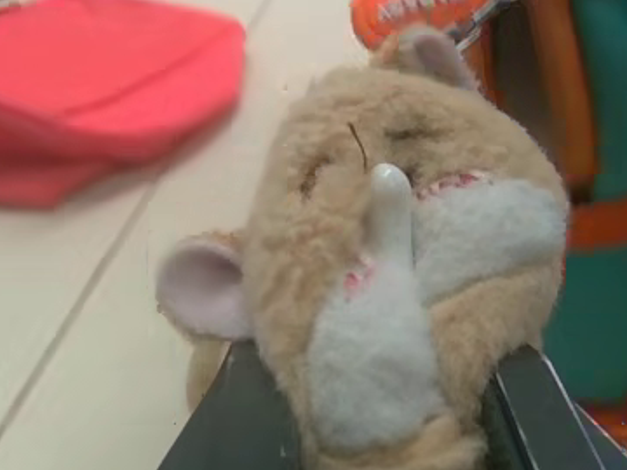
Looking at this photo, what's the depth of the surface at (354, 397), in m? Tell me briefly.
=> Maybe 0.069 m.
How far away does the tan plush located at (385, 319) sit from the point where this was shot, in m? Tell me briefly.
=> Close to 0.073 m.
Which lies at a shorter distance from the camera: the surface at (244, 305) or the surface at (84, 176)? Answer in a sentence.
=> The surface at (244, 305) is closer.
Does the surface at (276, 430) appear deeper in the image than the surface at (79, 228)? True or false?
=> false
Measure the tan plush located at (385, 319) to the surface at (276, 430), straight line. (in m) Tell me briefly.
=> Looks like 0.017 m.
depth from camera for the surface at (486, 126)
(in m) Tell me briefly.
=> Approximately 0.092 m.
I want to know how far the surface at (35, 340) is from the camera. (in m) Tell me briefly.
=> Maybe 0.304 m.
